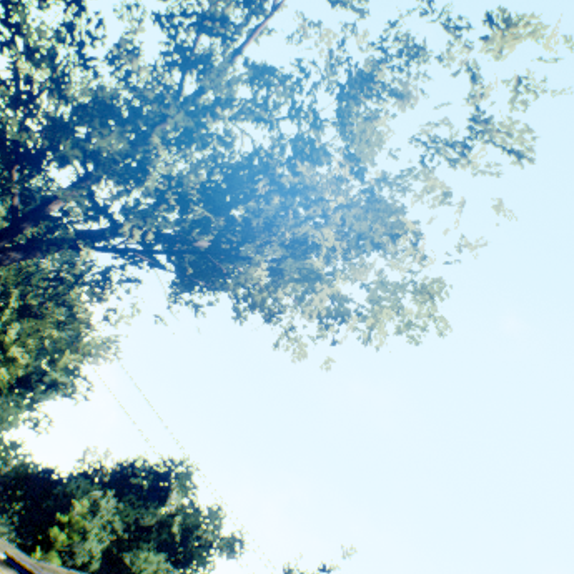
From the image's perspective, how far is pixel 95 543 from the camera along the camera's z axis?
6897 cm

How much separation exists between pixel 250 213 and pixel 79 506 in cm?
6481

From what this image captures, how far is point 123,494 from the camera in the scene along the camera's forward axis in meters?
81.6

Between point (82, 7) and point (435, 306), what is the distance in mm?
12835

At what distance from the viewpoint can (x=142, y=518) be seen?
270 feet

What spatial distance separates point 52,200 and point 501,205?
9.73 metres

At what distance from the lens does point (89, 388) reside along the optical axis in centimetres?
7103

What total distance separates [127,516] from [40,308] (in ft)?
178

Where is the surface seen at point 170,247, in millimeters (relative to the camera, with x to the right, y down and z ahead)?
(-3386, -1280, 16247)

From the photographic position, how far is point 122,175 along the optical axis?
36.2 ft

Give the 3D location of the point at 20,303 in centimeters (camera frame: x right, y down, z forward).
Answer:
(-1673, 84, 3582)

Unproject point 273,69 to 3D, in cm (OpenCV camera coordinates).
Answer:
(-25, -488, 1159)

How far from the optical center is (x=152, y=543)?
74551 millimetres

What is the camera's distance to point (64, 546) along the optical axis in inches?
2828

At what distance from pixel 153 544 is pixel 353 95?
7065 cm

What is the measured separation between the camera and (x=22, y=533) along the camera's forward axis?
74.0m

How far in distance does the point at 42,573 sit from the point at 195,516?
244 feet

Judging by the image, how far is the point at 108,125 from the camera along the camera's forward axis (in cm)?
901
